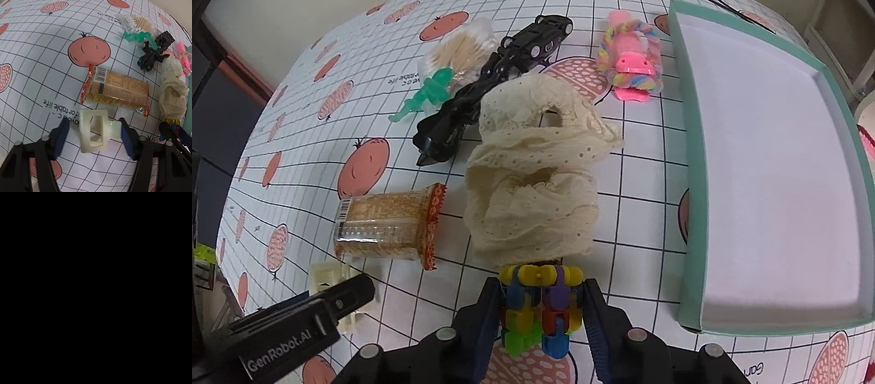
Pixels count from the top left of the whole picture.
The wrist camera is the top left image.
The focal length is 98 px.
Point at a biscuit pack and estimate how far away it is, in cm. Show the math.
Pixel: (117, 90)
Endpoints: (114, 105), (120, 73)
Size in pixels = √((120 − 114)² + (105 − 73)²) = 33 px
Actual size ≈ 4.3 cm
Depth = focal length × actual size / size in pixels = 98 × 4.3 / 33 = 12.8 cm
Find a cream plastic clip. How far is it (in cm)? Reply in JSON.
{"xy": [93, 137], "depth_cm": 13.0}
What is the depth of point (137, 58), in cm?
15.8
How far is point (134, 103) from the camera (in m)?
0.120
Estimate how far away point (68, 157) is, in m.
0.122
